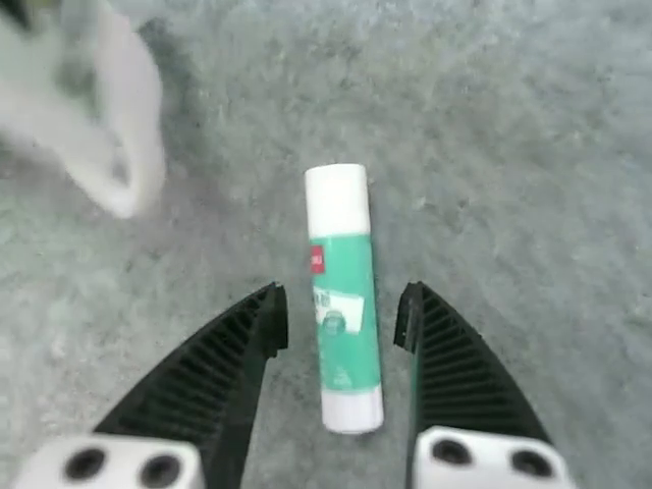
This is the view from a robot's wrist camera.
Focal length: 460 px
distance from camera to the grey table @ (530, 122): 15 cm
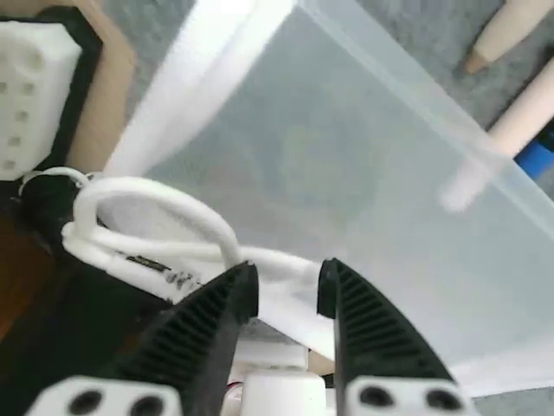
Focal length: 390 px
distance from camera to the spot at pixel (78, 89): 14 cm
